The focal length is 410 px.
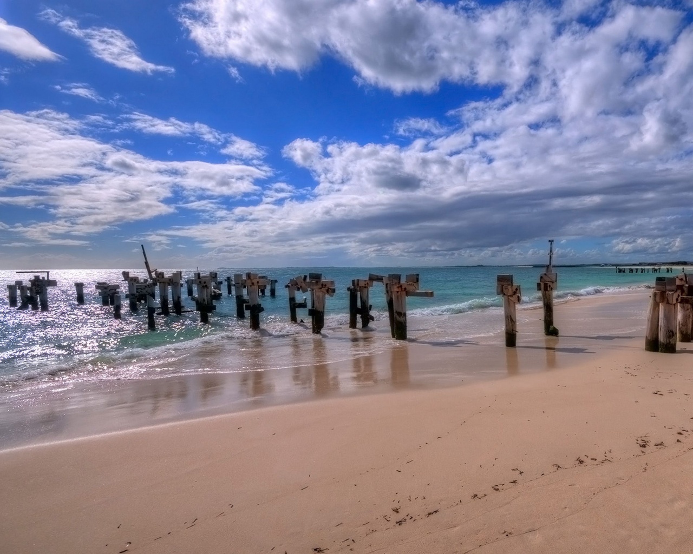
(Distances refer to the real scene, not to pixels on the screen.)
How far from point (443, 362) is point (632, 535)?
614cm

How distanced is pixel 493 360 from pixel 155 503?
23.6 feet

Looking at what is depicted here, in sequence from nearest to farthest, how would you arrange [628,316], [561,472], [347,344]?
[561,472], [347,344], [628,316]

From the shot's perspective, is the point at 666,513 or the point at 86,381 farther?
the point at 86,381

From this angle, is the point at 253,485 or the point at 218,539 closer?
the point at 218,539

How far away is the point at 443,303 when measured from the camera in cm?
2736

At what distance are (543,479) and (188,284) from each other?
115 feet

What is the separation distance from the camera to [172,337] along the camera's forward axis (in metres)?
15.8

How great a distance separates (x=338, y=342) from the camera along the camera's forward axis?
1278cm

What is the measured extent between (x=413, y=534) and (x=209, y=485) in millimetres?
1857

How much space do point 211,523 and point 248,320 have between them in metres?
19.0

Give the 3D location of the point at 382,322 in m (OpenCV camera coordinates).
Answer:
(1.56, 1.96, 17.91)

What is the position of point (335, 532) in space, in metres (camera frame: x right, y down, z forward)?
(-0.07, 1.81, 2.93)

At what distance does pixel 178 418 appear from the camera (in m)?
5.57

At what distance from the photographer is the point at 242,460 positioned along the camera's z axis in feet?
13.3

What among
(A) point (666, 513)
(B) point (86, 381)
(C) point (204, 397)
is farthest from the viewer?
(B) point (86, 381)

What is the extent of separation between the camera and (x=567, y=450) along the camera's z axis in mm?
3949

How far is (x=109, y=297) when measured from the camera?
2980 cm

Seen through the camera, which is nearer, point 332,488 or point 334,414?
point 332,488

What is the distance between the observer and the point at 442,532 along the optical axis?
2834 millimetres

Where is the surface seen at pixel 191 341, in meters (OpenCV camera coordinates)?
(-5.14, 2.13, 13.77)

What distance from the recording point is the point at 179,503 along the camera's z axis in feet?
11.1

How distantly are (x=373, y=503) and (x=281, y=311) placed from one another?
2207 cm
